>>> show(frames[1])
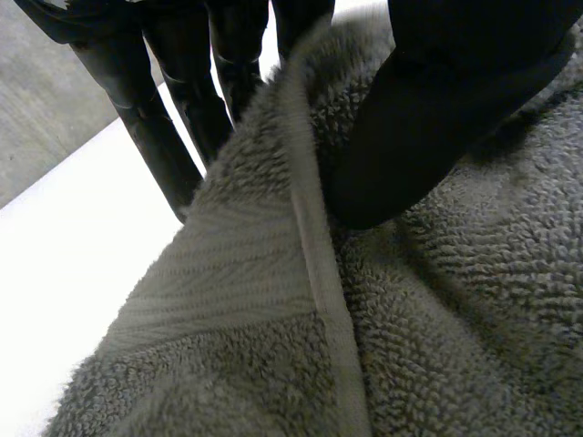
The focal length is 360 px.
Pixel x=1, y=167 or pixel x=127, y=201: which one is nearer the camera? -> pixel x=127, y=201
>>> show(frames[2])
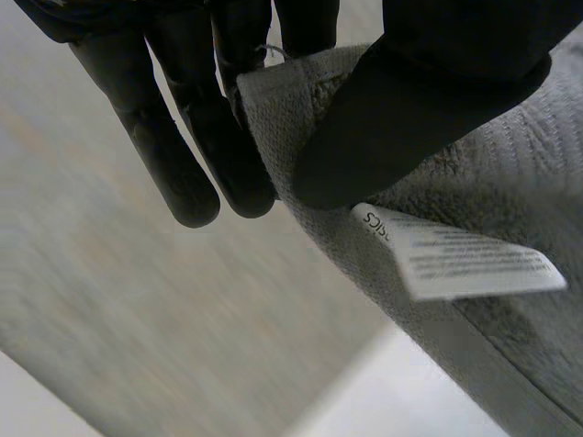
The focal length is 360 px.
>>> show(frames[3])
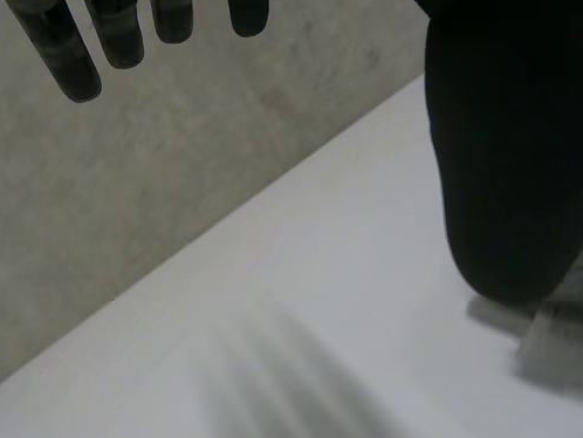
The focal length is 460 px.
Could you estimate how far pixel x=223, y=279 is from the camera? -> 55.2 centimeters
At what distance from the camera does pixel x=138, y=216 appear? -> 64.6 centimeters
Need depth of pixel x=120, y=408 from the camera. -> 43.1 centimeters
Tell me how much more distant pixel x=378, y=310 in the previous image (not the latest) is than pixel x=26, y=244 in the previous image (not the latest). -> 13.0 centimeters
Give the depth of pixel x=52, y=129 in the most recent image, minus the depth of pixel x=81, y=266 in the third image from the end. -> 28.6 centimeters
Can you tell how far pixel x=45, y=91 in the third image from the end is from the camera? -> 45.5 centimeters
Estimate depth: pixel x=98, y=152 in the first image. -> 44.8 centimeters
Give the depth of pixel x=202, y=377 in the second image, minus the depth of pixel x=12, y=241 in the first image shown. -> 19.5 centimeters
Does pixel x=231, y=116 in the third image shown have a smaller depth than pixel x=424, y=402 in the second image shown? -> nope
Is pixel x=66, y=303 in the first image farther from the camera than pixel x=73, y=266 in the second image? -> nope
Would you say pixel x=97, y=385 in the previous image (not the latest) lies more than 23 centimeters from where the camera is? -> yep
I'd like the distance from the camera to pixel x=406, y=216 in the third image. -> 48.2 centimeters
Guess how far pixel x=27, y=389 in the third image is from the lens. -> 55.8 centimeters
